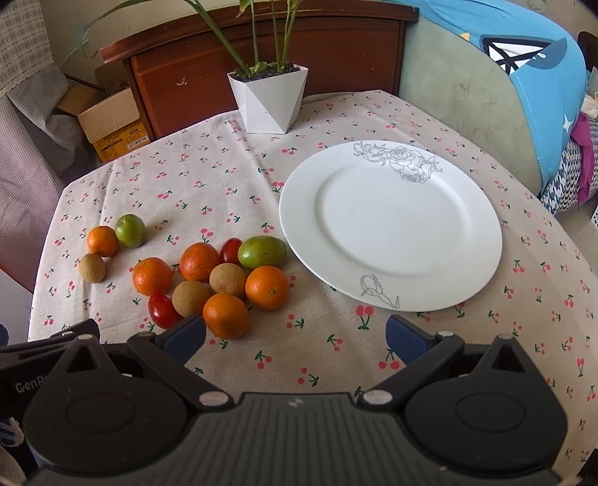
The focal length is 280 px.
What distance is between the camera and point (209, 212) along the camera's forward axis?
25.5 cm

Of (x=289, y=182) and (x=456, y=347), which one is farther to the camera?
(x=289, y=182)

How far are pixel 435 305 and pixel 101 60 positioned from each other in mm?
868

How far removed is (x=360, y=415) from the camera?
0.051 metres

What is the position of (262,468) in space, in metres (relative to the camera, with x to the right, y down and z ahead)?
(-0.006, 0.037, 0.037)

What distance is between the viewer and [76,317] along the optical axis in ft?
0.612

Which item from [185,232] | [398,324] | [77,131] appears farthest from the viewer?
[77,131]

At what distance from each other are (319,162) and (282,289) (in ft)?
0.491

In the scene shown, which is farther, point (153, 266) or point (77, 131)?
point (77, 131)

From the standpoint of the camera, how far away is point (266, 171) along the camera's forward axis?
0.287m

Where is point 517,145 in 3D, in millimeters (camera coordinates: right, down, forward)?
(304, -145, 269)

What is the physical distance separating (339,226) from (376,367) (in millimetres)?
117

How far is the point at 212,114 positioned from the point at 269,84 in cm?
13.4

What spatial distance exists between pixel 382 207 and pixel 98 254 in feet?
0.872

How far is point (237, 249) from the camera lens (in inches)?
8.23

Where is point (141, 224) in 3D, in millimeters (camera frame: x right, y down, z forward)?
(-140, -24, 227)

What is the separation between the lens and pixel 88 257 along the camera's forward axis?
0.200 metres

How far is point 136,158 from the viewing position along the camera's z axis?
339 mm

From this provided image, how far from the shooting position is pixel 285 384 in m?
0.160

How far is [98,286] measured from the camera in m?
0.209

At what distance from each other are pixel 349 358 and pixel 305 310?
4.5cm

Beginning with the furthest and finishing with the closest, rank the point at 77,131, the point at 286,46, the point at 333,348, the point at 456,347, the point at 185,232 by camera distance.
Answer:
the point at 77,131 → the point at 286,46 → the point at 185,232 → the point at 333,348 → the point at 456,347
